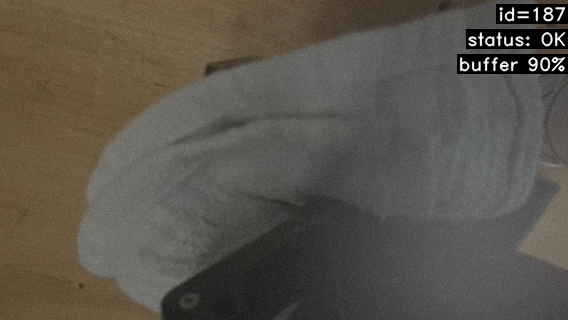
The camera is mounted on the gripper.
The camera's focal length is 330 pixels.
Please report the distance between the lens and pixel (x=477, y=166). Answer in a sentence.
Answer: Pixel (x=477, y=166) sits 0.12 m from the camera.
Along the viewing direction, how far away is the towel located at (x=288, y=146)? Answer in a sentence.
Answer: In this image, the depth of the towel located at (x=288, y=146) is roughly 0.12 m.
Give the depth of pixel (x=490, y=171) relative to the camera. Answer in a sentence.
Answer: Pixel (x=490, y=171) is at a depth of 0.12 m.
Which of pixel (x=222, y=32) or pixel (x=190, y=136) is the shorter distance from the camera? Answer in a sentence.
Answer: For pixel (x=222, y=32) versus pixel (x=190, y=136), closer to the camera is pixel (x=190, y=136).
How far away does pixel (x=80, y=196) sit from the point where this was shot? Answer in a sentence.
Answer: Relative to the camera, pixel (x=80, y=196) sits at a depth of 0.27 m.
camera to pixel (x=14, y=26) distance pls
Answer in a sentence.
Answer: The range from the camera to pixel (x=14, y=26) is 0.24 m.
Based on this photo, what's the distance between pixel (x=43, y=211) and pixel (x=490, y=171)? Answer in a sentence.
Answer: Measured in 3D, the distance from pixel (x=43, y=211) to pixel (x=490, y=171) is 0.32 m.
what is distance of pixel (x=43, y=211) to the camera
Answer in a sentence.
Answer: Pixel (x=43, y=211) sits 0.27 m from the camera.
